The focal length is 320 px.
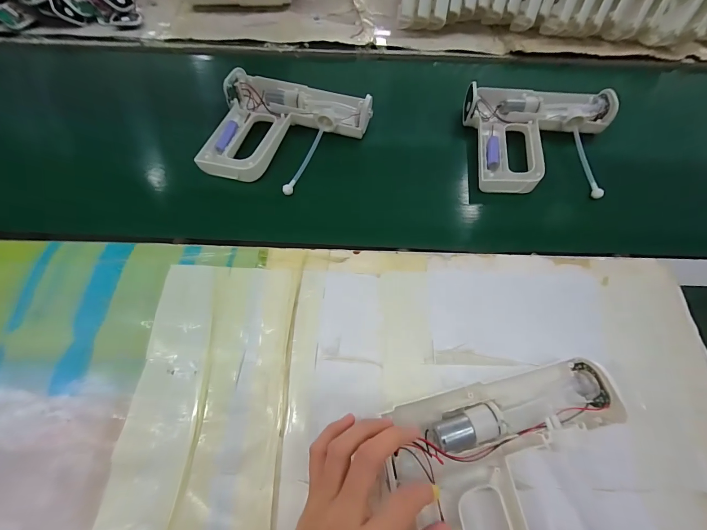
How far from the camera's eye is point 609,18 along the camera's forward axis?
57.9 cm

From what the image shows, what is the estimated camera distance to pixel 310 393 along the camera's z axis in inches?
12.30

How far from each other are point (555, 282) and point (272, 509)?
0.366 meters

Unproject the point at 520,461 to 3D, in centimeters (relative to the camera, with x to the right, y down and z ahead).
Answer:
(15.3, 18.1, 29.5)

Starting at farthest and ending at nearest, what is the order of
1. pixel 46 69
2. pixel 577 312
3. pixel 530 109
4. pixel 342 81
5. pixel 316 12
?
pixel 46 69, pixel 316 12, pixel 342 81, pixel 530 109, pixel 577 312

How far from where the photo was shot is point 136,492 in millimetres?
273

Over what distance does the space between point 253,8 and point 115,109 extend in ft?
3.202

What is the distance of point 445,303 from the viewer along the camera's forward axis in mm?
361

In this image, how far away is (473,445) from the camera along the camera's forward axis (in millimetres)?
269

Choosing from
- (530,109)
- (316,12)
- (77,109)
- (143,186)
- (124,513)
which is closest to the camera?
(124,513)

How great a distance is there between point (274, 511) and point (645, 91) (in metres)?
0.986

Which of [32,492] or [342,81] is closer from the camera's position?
[32,492]

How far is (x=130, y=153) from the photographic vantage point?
1405 millimetres

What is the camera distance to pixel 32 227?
902mm

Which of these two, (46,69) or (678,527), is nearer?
(678,527)

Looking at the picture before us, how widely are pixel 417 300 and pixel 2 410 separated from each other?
1.355 feet

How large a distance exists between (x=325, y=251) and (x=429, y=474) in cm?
24.3

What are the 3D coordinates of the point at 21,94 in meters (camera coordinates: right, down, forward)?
(-0.817, -0.420, 0.794)

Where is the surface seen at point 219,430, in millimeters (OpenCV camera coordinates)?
(-123, 152, 298)

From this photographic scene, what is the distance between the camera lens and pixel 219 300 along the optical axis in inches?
13.61

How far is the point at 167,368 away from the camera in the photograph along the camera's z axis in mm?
317

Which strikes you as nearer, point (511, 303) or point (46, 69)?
point (511, 303)

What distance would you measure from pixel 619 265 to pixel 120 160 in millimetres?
1617
